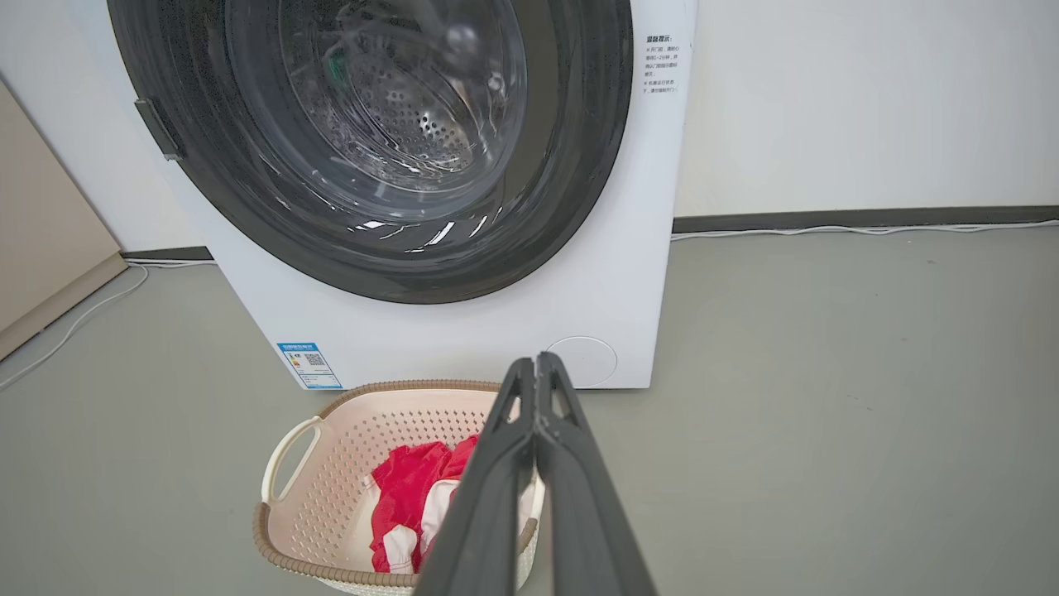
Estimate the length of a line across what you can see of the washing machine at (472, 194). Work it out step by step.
Real size ≈ 61.7 cm
Edges: (176, 194), (673, 194)
Size in pixels = 673 - 176 = 497 px
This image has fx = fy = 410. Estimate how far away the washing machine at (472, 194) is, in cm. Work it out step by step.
Distance = focal length * real size / size in pixels = 410 * 61.7 / 497 = 50.9 cm
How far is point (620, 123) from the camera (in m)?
0.410
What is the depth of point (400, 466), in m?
0.602
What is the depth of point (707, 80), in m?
0.942
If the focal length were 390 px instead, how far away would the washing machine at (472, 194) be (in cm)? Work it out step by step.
Distance = focal length * real size / size in pixels = 390 * 61.7 / 497 = 48.4 cm
